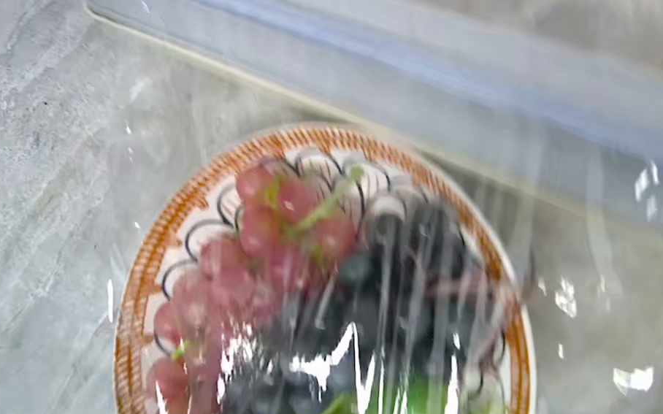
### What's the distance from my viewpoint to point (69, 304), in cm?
33 centimetres or so.

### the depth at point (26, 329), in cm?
Roughly 35 centimetres.

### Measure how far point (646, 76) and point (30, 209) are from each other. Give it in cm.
Looks like 38 centimetres.

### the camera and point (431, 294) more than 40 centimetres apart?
no

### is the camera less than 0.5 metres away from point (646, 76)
yes

